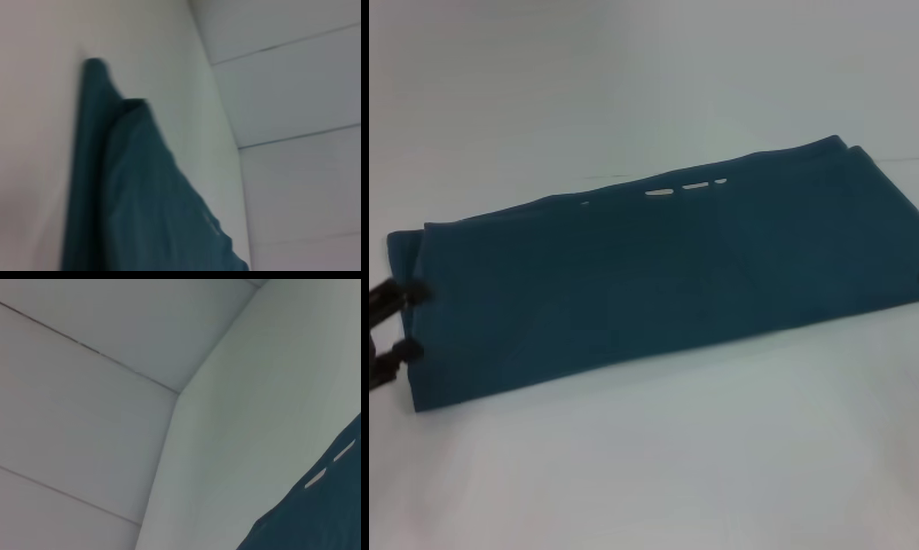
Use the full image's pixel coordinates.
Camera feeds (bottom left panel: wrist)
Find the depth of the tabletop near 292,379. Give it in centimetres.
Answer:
around 68.7cm
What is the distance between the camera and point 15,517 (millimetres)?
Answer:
around 1005mm
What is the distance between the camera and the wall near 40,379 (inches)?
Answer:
around 45.9in
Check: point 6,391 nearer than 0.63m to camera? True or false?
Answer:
false
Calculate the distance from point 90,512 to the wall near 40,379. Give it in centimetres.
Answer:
around 31.1cm
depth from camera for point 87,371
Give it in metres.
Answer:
around 1.231m
